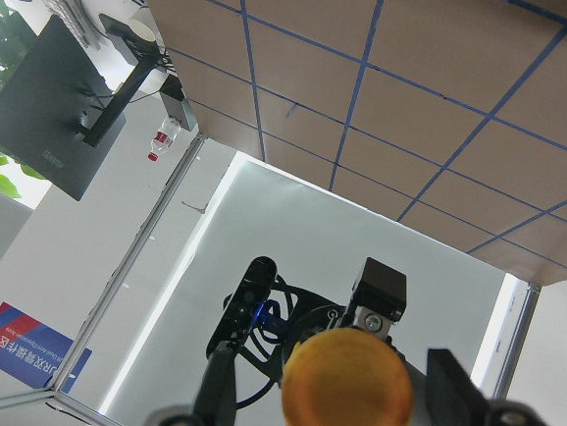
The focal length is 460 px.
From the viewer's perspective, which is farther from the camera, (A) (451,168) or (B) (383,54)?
(A) (451,168)

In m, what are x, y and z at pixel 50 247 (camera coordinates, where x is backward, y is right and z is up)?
(-2.454, -1.240, -0.186)

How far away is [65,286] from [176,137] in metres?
1.174

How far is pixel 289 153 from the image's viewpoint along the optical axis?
4.424 feet

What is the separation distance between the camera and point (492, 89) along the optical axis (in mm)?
720

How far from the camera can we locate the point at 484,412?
0.370ft

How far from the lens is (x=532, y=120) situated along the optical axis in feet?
2.438

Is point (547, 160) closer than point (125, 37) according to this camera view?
Yes

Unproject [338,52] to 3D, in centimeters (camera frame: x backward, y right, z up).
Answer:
(-81.4, 10.0, 28.8)

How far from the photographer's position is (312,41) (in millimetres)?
822

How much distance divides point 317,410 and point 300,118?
39.33 inches

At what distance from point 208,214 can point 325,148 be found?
4.357 feet

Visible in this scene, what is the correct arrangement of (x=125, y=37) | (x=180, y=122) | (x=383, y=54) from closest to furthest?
(x=383, y=54) < (x=125, y=37) < (x=180, y=122)

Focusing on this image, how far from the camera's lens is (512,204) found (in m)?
1.025

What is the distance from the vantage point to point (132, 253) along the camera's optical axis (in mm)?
1400

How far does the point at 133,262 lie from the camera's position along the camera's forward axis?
1407 mm

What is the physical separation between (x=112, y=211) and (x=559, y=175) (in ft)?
7.133

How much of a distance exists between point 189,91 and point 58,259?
63.43 inches

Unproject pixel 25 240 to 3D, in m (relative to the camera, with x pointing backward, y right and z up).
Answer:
(-2.476, -1.388, -0.150)

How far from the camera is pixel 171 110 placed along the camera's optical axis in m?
1.509

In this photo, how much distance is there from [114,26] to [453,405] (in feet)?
4.423

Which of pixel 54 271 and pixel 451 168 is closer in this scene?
pixel 451 168

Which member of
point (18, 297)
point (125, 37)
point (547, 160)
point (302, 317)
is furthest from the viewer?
point (18, 297)
